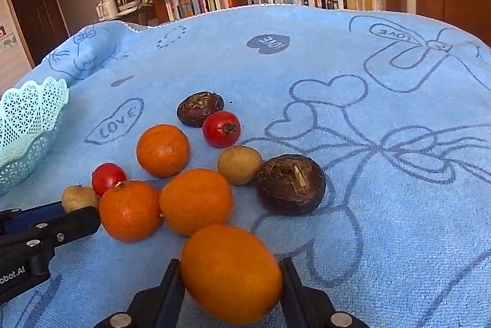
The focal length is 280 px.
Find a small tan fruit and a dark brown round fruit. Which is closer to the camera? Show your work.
Small tan fruit: pixel (78, 196), depth ≈ 18.1 cm
Dark brown round fruit: pixel (291, 181), depth ≈ 15.1 cm
Depths: 15.1 < 18.1
Closer to the camera: dark brown round fruit
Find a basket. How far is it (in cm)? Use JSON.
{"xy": [2, 144], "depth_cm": 30.2}
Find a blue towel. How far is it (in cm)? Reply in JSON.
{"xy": [454, 221], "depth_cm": 13.0}
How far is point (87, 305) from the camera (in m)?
0.141
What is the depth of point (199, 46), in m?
0.402
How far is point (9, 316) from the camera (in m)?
0.135
